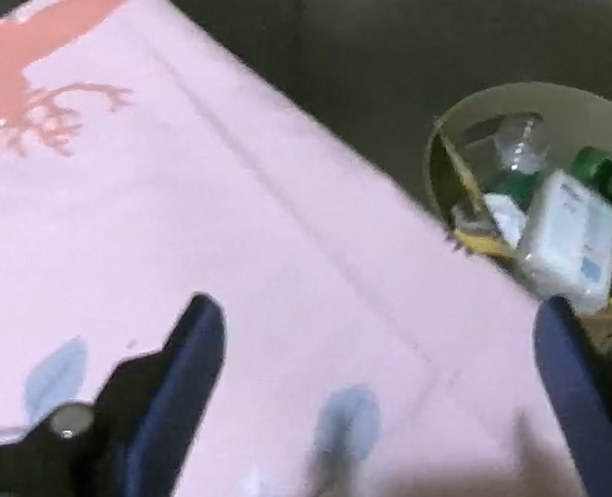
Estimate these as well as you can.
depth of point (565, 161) 0.427m
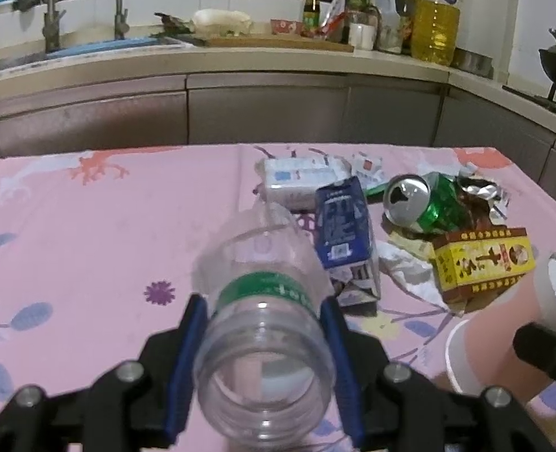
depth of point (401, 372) 0.077m
